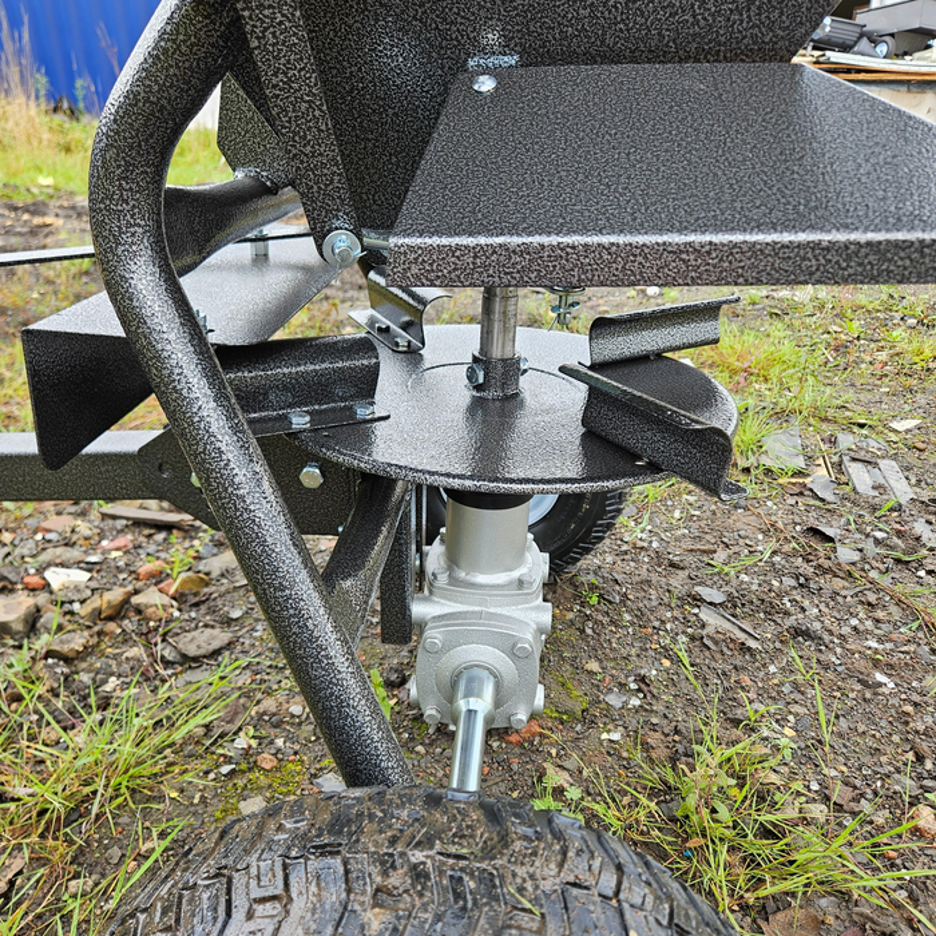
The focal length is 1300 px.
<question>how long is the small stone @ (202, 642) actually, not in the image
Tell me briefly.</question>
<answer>It's 6.0 cm long.</answer>
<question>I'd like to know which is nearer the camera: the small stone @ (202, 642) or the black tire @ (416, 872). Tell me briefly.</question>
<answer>Going with the black tire.</answer>
